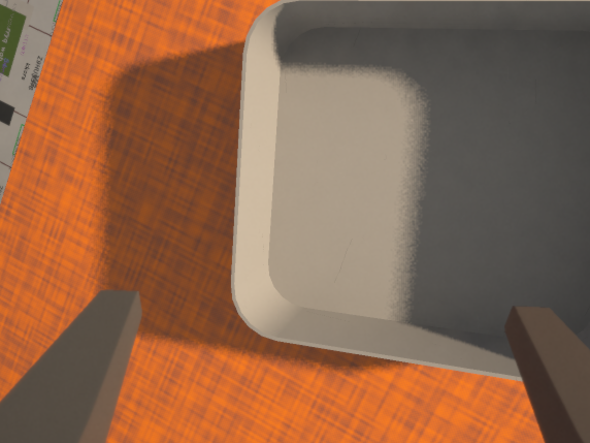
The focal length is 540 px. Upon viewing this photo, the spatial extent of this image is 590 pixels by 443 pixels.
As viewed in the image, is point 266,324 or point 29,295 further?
point 29,295

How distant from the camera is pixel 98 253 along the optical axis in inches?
16.04

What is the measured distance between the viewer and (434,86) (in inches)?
12.86

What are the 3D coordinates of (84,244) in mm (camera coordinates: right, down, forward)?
(-158, 17, 410)

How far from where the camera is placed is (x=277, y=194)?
36.1 centimetres

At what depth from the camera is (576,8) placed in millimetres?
260

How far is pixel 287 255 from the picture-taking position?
36.5 cm

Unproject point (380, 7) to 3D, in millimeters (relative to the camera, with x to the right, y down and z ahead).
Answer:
(44, -112, 284)

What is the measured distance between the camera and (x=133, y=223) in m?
0.40

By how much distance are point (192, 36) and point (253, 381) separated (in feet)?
0.79

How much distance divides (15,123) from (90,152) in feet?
4.24

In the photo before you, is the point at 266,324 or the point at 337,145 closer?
the point at 266,324

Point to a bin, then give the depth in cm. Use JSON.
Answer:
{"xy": [433, 175], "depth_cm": 33.3}

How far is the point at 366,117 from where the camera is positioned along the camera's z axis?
34.0 cm

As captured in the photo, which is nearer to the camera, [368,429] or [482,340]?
[482,340]

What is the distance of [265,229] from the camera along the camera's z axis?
1.167 ft

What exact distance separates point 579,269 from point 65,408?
309 mm

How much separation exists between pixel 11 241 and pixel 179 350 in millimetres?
161
